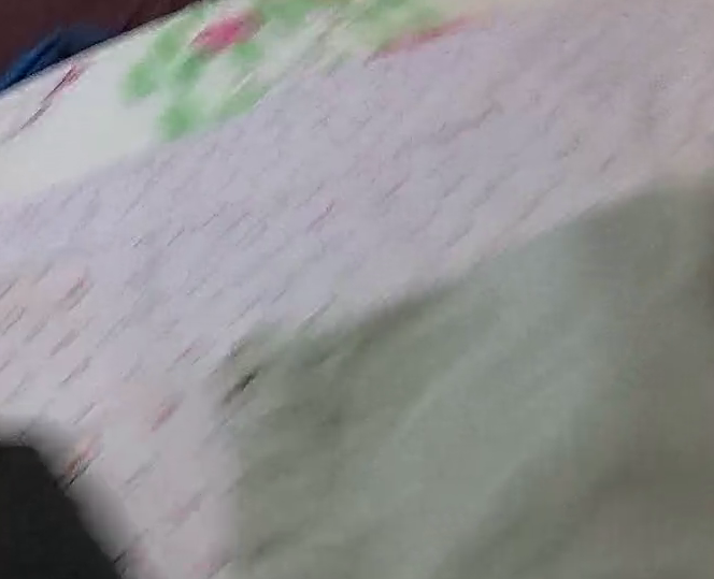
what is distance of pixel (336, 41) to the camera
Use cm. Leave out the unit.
76.8

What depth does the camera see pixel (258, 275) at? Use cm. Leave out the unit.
43.1

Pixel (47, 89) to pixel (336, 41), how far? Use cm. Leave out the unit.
57.0

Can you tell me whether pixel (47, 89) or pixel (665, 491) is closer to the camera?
pixel (665, 491)

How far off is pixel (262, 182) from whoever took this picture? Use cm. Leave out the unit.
54.6

